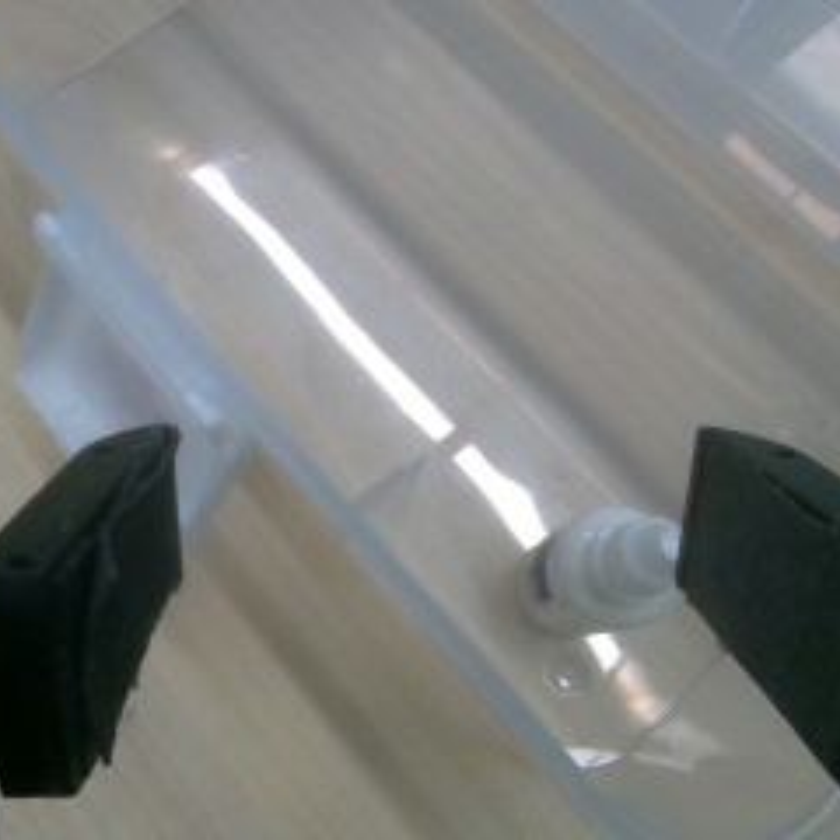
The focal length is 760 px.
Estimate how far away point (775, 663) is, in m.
0.084
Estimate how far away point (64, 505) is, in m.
0.078
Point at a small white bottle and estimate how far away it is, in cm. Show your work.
Position in the image: (600, 568)
Edges: (598, 512), (598, 628)
Span in pixels = 628 - 512 = 116 px
Real span ≈ 3.0 cm
Depth = focal length · real span / span in pixels = 760 · 3.0 / 116 = 19.7 cm
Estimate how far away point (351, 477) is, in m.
0.246
